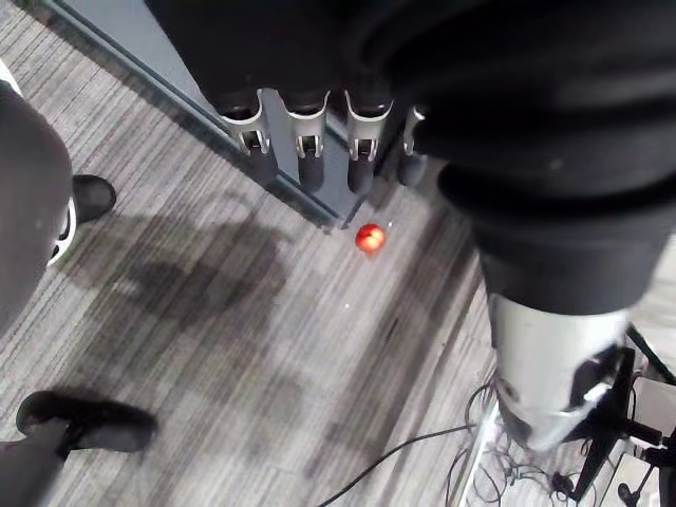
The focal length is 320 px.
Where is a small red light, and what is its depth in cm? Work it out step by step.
Position in the image: (370, 240)
Edges: (360, 228), (380, 248)
Span in the image = √((380 − 360)² + (248 − 228)²) = 28 px
Actual span ≈ 5.9 cm
Distance from the camera = focal length × actual span / span in the image = 320 × 5.9 / 28 = 67.4 cm
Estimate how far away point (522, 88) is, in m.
0.050
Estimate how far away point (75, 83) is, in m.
0.481
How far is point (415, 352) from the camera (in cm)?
80.8
